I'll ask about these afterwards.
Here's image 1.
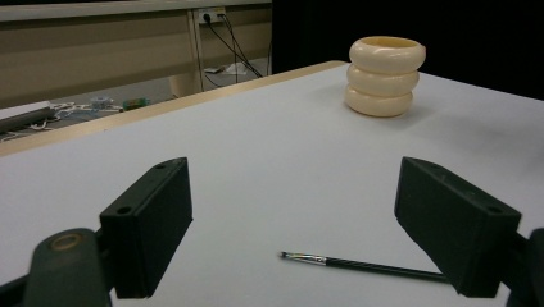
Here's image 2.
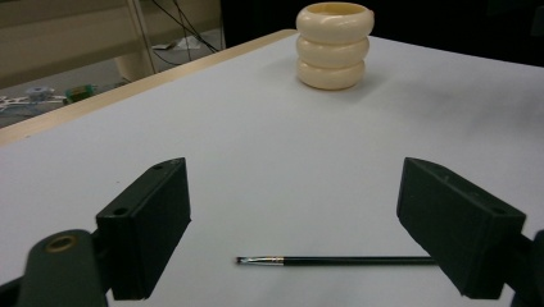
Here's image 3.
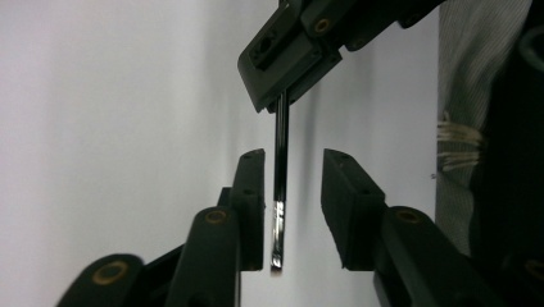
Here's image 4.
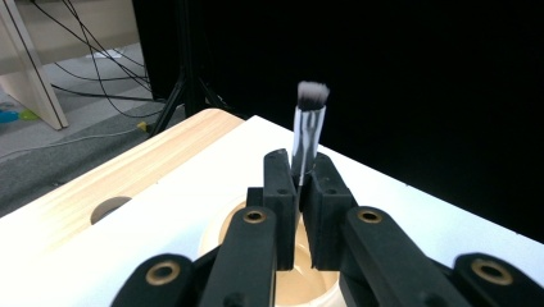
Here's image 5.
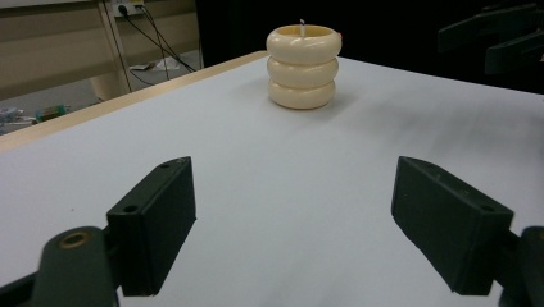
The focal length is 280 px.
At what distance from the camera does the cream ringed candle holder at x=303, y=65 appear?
14.3 inches.
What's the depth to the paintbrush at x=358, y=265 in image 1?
8.1 inches.
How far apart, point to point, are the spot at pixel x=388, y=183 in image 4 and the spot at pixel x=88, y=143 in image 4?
57.3 inches.
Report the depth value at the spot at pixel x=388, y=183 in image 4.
14.5 inches.
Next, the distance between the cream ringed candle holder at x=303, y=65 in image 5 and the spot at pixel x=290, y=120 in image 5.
2.9 inches.
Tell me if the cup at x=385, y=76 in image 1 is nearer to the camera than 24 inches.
Yes.
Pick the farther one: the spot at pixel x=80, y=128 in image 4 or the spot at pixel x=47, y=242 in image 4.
The spot at pixel x=80, y=128 in image 4.
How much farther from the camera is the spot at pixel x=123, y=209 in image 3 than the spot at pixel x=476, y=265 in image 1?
4.2 inches.
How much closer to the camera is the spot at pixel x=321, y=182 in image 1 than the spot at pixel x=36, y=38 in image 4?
35.5 inches.
